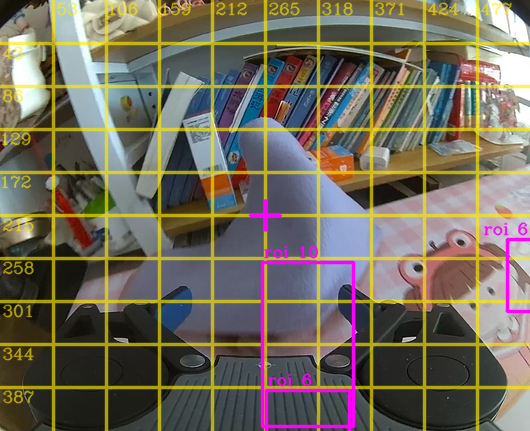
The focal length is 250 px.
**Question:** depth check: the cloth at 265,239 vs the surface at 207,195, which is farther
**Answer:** The surface at 207,195

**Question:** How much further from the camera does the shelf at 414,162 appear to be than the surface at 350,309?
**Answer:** Approximately 250 millimetres

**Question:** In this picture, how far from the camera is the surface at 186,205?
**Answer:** Approximately 405 millimetres

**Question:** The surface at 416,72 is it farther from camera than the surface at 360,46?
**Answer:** Nope

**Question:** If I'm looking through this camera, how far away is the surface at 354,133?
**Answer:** Approximately 387 millimetres

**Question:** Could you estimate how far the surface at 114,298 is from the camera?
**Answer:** Approximately 315 millimetres

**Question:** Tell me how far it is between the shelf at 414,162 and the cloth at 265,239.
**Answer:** Approximately 337 millimetres

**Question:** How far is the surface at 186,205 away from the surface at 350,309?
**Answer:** Approximately 346 millimetres

